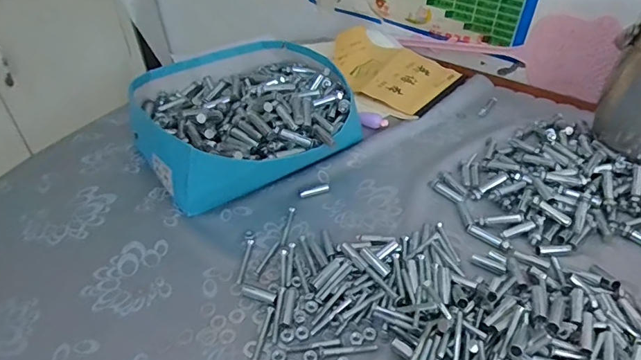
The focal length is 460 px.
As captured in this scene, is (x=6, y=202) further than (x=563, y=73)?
No

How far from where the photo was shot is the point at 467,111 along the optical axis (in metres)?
0.743

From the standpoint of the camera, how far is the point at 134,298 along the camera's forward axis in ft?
1.586

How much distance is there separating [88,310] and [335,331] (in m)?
0.251

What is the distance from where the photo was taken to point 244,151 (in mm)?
556

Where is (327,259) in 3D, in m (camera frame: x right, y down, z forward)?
(0.008, 0.089, 0.510)

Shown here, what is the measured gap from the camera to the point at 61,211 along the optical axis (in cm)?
57.4

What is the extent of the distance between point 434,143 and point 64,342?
52.3 cm

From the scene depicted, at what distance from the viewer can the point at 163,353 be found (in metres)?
0.433

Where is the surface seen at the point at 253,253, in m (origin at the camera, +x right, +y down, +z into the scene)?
(-0.075, 0.083, 0.524)

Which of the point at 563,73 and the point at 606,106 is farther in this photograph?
the point at 563,73

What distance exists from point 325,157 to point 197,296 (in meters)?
0.263

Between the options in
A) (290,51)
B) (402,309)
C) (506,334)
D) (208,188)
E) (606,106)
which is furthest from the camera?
(290,51)

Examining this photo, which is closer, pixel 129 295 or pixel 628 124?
pixel 129 295

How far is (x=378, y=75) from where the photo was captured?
0.812 m

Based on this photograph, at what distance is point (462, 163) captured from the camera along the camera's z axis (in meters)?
0.631

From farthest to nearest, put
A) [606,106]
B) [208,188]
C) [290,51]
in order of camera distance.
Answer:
1. [290,51]
2. [606,106]
3. [208,188]

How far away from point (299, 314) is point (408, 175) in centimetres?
26.7

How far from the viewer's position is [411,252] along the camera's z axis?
0.509 meters

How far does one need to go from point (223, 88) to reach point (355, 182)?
0.756 feet

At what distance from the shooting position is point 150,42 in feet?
4.659

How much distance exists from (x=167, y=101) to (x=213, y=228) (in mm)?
241

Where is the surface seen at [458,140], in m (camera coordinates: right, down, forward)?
(0.212, -0.061, 0.695)
